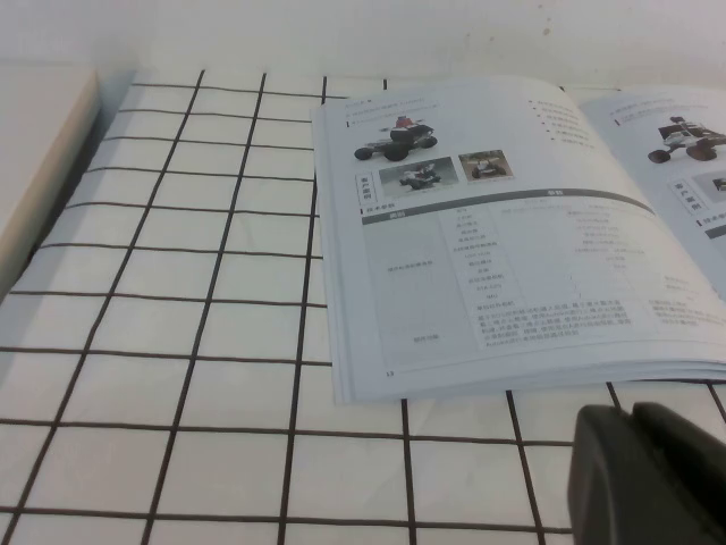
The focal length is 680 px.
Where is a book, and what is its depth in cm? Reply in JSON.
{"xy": [511, 227], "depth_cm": 37.9}
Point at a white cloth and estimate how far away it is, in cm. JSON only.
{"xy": [171, 294], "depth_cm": 34.3}
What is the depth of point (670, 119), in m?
0.50
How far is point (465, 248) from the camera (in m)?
0.37
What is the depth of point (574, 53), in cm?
55.8
